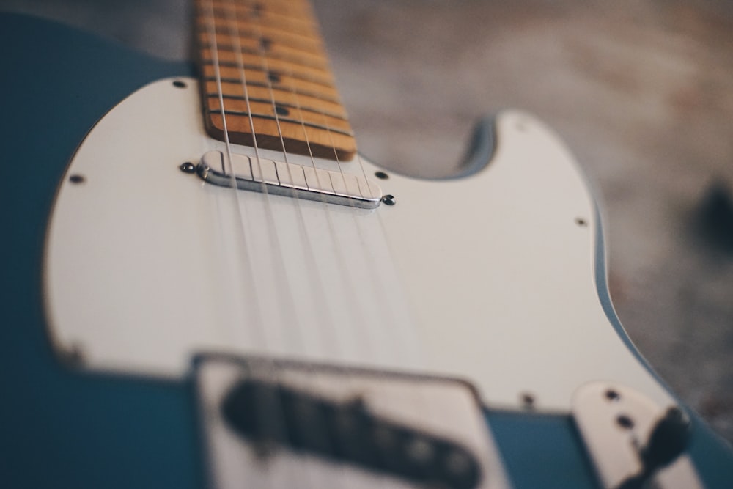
### Compute the depth of the white pickguard at pixel column 330, row 265 in camera coordinates. Report lengths in centimetres. Round it. Digits only.
25

### Compute the real length of the fret wire at pixel column 283, row 115. Report lengths in centimetres. Round it. Digits only.
6

### Along its longest axis, how long is the chrome pickup cover at pixel column 289, row 180? Report lengths in centimetres. Round it. Digits only.
7

